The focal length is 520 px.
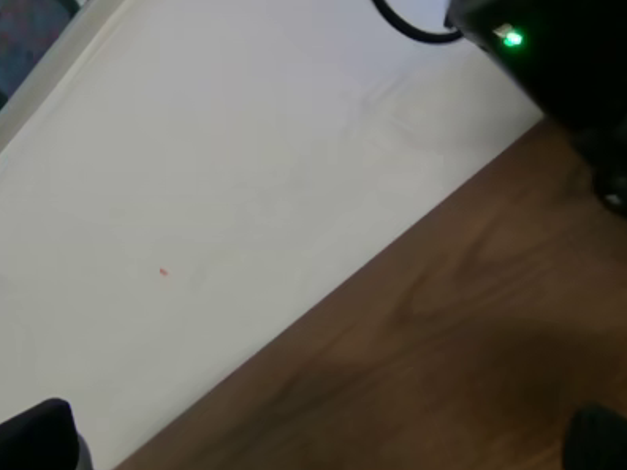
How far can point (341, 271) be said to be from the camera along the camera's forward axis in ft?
1.965

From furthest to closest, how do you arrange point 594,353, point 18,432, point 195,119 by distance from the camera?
point 195,119
point 594,353
point 18,432

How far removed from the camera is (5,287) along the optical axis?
528 millimetres

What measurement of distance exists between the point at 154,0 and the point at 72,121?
126 millimetres

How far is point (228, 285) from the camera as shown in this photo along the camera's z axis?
579mm

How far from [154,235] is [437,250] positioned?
29.1 centimetres

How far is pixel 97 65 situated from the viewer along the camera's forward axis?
43.0cm

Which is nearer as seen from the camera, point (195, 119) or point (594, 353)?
point (594, 353)

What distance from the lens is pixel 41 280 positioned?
531 mm

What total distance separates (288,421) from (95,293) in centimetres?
24.8

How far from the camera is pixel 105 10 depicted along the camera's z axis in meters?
0.424

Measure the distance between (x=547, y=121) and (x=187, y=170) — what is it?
36.6 cm

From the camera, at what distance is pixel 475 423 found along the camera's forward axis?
40.0 cm

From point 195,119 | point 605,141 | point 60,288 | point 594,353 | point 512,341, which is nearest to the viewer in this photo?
point 605,141

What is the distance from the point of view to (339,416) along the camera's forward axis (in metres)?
0.495

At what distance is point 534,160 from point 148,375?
1.665ft

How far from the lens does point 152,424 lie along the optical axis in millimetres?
687

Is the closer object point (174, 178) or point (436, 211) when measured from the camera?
point (174, 178)

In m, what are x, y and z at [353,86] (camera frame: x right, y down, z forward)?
(0.037, -0.137, 0.479)

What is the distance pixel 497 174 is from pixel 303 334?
27.9 cm

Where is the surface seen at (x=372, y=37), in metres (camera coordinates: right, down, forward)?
(0.052, -0.175, 0.458)

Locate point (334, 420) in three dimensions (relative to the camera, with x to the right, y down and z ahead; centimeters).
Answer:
(2.1, 18.1, 49.7)
